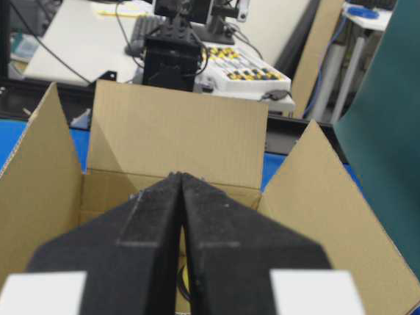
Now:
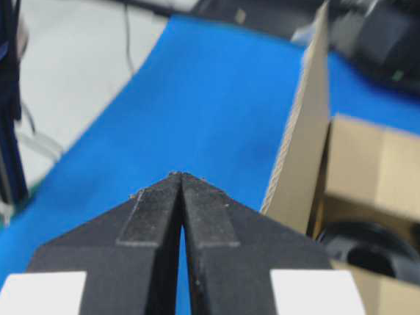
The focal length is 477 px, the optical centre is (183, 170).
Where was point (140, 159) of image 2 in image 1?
out of view
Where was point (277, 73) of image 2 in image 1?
hidden
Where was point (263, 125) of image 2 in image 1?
hidden
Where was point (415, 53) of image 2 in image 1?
hidden
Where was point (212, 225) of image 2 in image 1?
on the gripper
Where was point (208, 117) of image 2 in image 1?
out of view
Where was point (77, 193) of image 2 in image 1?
out of view
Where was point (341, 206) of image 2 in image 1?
hidden
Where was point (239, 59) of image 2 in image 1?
hidden
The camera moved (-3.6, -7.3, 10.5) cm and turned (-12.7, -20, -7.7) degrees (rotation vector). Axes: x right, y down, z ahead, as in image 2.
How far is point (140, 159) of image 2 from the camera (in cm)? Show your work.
Same point in image 1: out of view, so can't triangulate
Depth ≈ 49.6 cm
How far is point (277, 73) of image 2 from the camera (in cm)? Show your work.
Same point in image 1: hidden, so can't triangulate
Depth ≈ 62.6 cm
